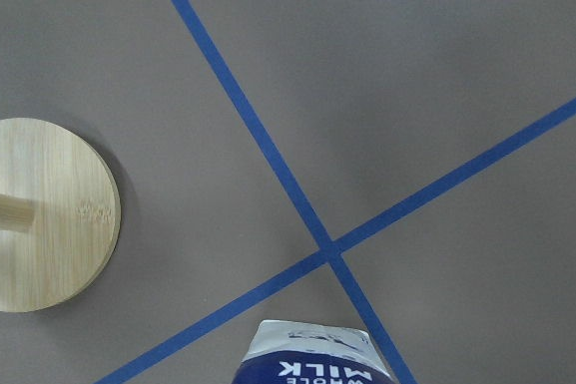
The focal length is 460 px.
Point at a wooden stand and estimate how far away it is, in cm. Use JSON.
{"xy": [55, 193], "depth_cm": 30.5}
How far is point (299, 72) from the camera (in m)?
0.323
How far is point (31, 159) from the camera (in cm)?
30.5
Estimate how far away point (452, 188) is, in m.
0.324
